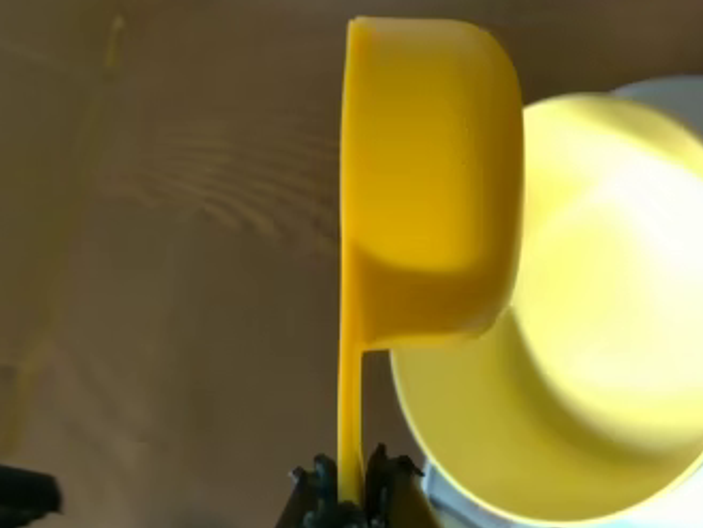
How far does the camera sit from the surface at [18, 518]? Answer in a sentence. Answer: The depth at the surface at [18, 518] is 24.9 centimeters.
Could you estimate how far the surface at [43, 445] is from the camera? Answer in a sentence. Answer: In this image, the depth of the surface at [43, 445] is roughly 77.7 centimeters.
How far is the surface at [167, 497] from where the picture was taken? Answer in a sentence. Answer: The range from the camera to the surface at [167, 497] is 52.0 centimeters.
